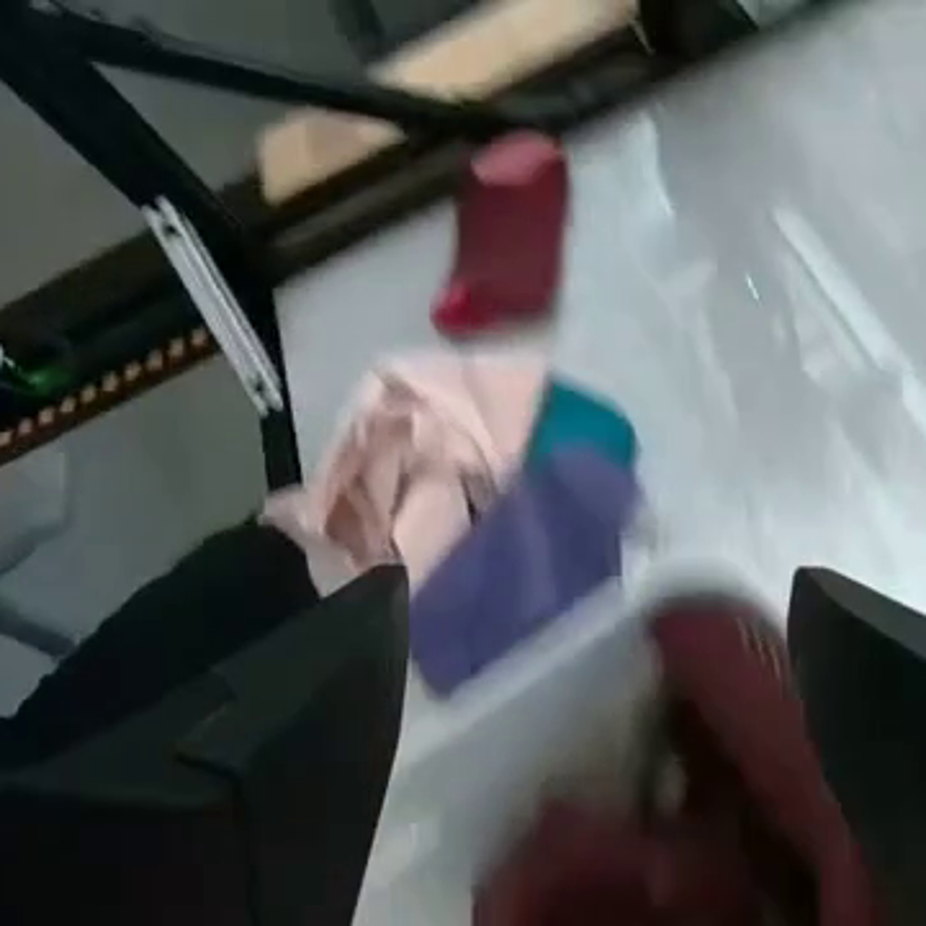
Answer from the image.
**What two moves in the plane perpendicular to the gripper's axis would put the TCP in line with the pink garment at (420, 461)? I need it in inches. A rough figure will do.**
3 inches left; 4 inches down

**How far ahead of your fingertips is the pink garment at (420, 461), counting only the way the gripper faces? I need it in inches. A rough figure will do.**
12 inches

